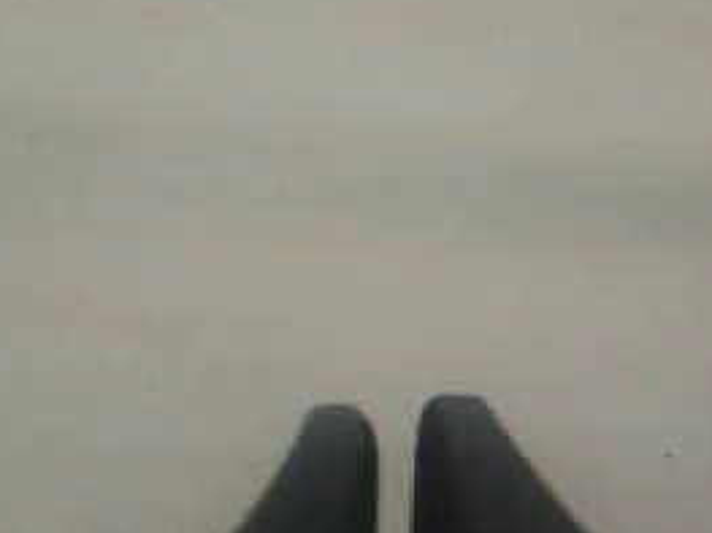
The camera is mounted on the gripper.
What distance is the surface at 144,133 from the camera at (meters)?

0.480 m

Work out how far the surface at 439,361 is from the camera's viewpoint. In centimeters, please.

38.8 cm

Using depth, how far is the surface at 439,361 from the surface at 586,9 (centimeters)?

25.7 cm

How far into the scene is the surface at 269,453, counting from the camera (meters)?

0.354 m

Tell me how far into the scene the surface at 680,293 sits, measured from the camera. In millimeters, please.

421 mm

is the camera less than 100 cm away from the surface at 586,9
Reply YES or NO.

YES

